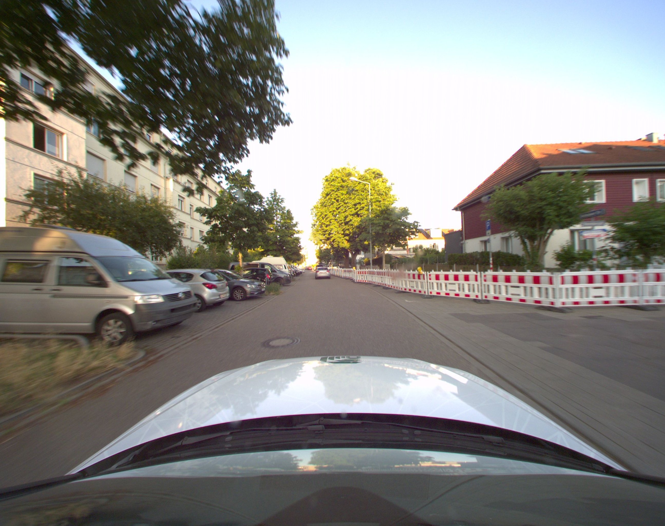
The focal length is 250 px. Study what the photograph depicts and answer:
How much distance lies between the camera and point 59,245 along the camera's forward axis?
5302mm

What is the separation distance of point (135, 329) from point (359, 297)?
25.5 ft

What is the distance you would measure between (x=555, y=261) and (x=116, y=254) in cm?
1828

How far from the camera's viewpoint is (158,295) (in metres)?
5.42

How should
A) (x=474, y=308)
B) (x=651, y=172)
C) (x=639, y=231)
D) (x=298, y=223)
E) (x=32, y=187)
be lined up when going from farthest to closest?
(x=298, y=223)
(x=651, y=172)
(x=32, y=187)
(x=639, y=231)
(x=474, y=308)

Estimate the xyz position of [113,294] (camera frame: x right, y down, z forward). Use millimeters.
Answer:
(-4527, 649, 5028)

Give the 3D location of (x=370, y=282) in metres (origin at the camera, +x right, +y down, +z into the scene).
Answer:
(2.56, 1.59, 19.01)

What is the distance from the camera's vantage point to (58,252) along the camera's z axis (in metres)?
5.24

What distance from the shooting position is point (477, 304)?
836cm

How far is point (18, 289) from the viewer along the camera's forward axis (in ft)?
16.8

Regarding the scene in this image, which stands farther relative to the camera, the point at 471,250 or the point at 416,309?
the point at 471,250

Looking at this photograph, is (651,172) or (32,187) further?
(651,172)

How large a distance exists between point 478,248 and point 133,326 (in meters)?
21.1

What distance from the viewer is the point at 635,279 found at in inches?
276

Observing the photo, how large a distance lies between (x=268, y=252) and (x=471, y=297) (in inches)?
801

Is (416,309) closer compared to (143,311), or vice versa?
(143,311)

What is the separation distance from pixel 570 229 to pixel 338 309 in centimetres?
1408

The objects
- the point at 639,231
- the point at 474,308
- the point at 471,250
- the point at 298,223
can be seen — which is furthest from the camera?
the point at 298,223

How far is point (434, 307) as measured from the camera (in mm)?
8100

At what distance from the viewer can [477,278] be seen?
9.08 meters

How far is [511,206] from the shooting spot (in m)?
12.5

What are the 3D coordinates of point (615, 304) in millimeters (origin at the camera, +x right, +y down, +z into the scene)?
(8341, 1260, 7445)

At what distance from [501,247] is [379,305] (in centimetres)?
1266
